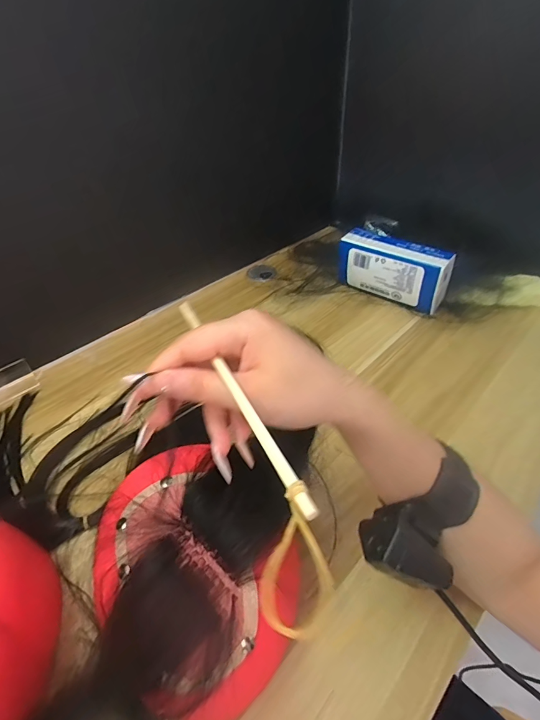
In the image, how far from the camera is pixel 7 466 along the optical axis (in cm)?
45.4

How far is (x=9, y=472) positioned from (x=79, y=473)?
86 millimetres

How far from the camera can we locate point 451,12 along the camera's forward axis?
0.498m

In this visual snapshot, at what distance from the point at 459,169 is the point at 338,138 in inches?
12.90

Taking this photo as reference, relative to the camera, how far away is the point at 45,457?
0.466 m

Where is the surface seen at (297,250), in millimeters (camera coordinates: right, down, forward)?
(57, -227, 804)

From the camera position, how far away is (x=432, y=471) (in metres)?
0.262

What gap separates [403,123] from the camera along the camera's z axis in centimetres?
68.2

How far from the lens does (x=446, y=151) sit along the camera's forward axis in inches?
24.08

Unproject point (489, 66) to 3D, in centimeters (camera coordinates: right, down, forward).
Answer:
(25.0, -33.5, 44.5)

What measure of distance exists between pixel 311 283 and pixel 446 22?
39.5 centimetres

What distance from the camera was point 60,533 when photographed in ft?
1.271

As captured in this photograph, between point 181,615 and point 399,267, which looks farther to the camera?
point 399,267

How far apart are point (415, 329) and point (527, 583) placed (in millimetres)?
416

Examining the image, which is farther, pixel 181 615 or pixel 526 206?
pixel 526 206

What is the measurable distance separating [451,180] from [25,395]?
0.739m

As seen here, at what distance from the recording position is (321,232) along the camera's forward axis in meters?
0.890

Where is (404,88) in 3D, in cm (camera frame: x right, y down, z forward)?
(22.1, -44.8, 64.3)

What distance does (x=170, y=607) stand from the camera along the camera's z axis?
257mm

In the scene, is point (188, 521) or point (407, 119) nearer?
point (188, 521)

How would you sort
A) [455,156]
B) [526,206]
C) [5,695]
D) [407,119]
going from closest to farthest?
[5,695] → [526,206] → [455,156] → [407,119]

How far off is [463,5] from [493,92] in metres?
0.127

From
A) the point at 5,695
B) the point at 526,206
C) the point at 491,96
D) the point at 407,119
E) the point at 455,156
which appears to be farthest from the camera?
the point at 407,119
